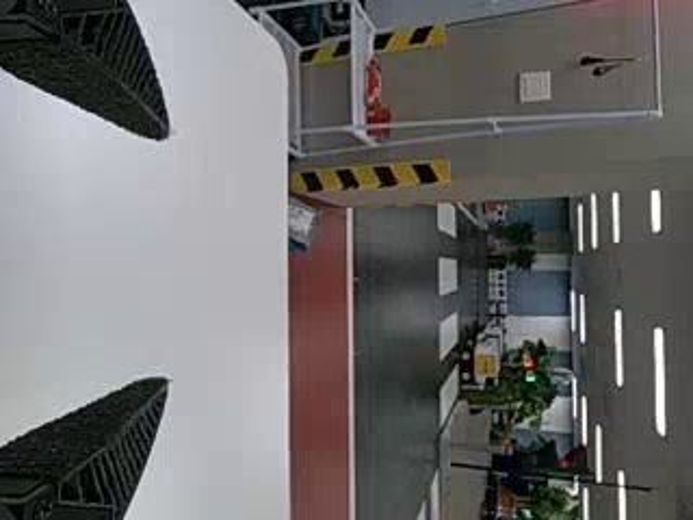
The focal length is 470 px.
> From the camera, how far is pixel (473, 219) in feet?
34.1
> Distance of pixel (471, 148) from the lens in feet?
6.8
> Pixel (678, 466) is how far from the camera in feet?
16.0
> So how far away from us is pixel (432, 72) in this picture in feet?
7.0
